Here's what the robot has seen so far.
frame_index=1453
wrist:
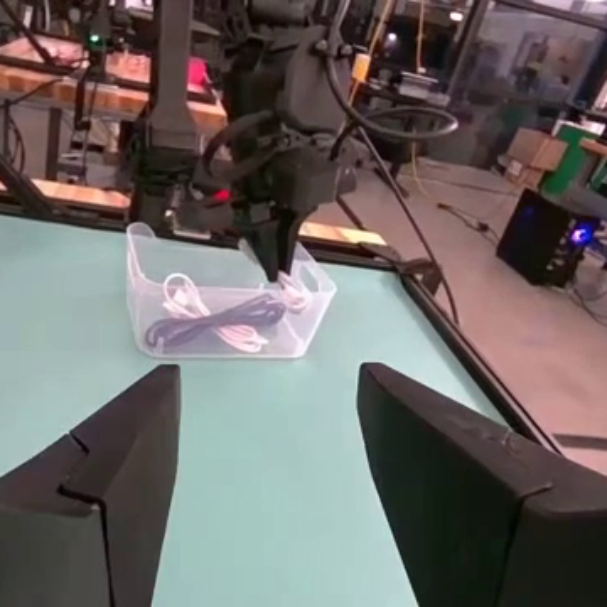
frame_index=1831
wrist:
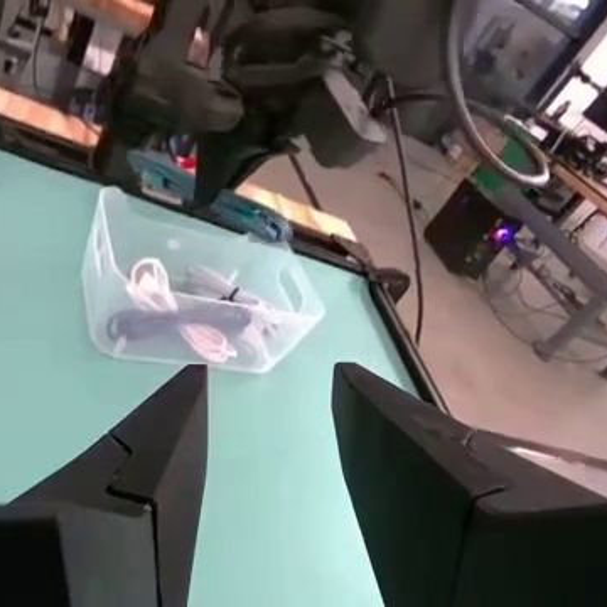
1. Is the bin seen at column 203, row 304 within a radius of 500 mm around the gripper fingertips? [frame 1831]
Yes
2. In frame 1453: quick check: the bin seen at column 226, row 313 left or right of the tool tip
Left
